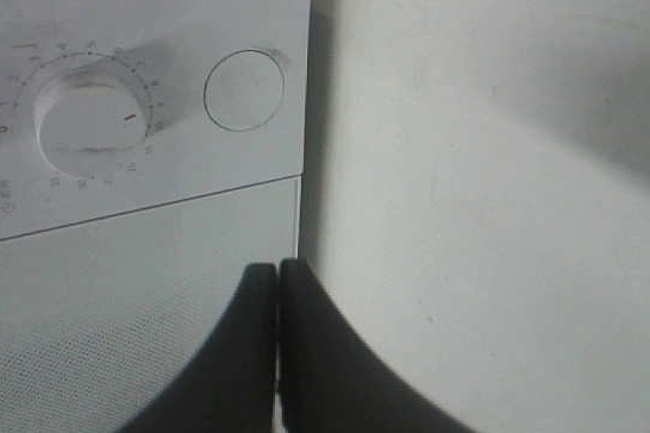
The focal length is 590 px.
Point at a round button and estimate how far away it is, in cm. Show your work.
Position in the image: (243, 88)
Endpoints: (245, 50), (245, 130)
Apparent size = 130 - 50 = 80 px
True size ≈ 3.4 cm
Distance = focal length * true size / apparent size = 590 * 3.4 / 80 = 25.1 cm
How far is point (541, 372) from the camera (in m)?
0.17
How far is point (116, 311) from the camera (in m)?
0.27
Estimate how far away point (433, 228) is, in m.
0.21
